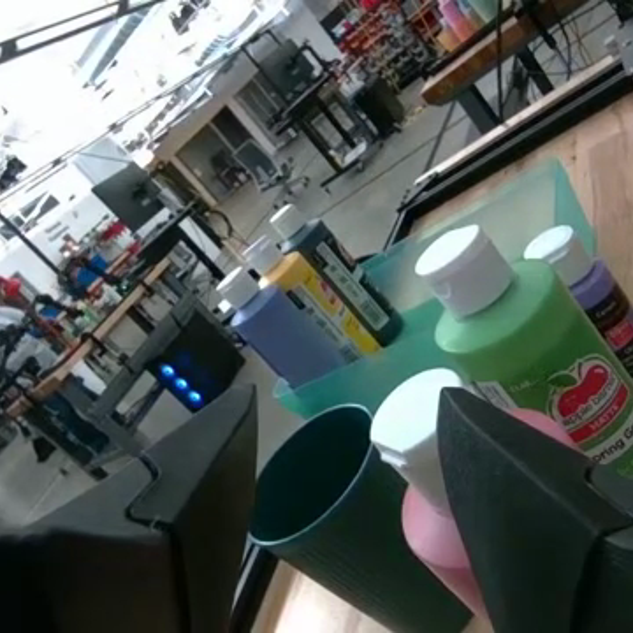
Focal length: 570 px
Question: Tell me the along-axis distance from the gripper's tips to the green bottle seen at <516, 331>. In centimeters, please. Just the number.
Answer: 7.8

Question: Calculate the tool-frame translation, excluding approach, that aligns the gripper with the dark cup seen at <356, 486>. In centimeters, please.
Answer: right 1.0, down 8.7

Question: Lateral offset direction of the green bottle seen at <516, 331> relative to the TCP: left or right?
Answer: right

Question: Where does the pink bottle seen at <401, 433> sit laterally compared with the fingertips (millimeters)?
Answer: right 12

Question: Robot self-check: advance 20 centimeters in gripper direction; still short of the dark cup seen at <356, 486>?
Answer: no

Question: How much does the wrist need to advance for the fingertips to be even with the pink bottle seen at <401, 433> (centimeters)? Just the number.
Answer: 1.7

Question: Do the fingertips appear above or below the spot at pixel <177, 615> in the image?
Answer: above

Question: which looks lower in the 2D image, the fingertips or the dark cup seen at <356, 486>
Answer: the dark cup seen at <356, 486>

